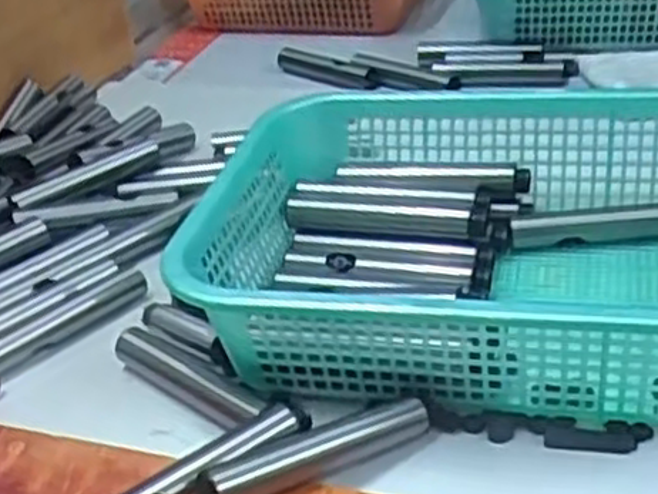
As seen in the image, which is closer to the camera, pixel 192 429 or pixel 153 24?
pixel 192 429

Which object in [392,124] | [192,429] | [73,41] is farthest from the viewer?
[73,41]

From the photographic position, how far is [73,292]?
72.9cm

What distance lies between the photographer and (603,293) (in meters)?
0.671

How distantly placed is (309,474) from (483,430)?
0.113m

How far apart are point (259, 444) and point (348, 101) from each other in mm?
342

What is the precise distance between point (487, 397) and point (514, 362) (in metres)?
0.035

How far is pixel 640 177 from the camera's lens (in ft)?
2.405

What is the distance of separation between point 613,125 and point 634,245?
0.304ft

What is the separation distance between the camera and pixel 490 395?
1.866 feet

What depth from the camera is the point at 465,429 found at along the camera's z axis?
1.887ft

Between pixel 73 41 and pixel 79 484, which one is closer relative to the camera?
pixel 79 484

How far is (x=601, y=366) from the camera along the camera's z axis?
21.07 inches

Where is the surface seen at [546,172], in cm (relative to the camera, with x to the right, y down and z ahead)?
(16.7, -5.6, 74.8)

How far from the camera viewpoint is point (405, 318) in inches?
20.51

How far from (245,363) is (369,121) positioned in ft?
0.847

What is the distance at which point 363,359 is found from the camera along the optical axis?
56.8 cm

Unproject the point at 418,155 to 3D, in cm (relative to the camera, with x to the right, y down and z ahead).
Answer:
(7.1, -7.2, 76.9)

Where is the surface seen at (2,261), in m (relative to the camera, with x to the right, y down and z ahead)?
(-0.256, 0.011, 0.745)

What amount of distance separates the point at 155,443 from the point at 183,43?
76.5 centimetres

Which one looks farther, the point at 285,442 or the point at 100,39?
the point at 100,39

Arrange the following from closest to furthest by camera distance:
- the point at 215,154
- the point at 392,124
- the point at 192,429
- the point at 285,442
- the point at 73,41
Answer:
the point at 285,442, the point at 192,429, the point at 392,124, the point at 215,154, the point at 73,41

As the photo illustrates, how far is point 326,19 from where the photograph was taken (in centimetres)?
124.4
